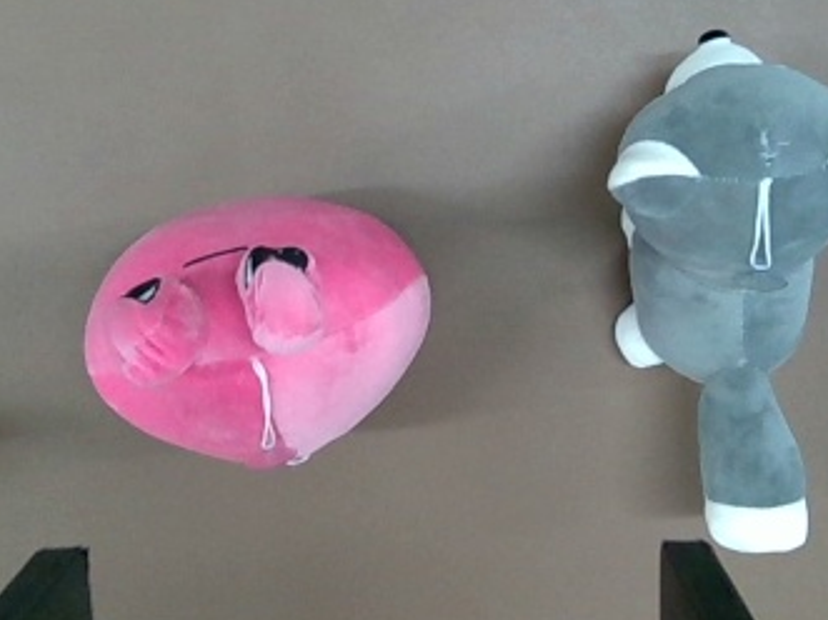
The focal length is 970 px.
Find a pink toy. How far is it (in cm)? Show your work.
Pixel: (248, 331)
Opposite edges: (107, 274), (402, 372)
Span in the image = sqrt((402 - 107)**2 + (372 - 274)**2) = 311 px
Real span ~ 16.4 cm
Distance = focal length * real span / span in the image = 970 * 16.4 / 311 = 51.2 cm
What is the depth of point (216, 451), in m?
0.524
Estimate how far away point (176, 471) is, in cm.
63.5
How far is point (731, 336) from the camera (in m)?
0.517
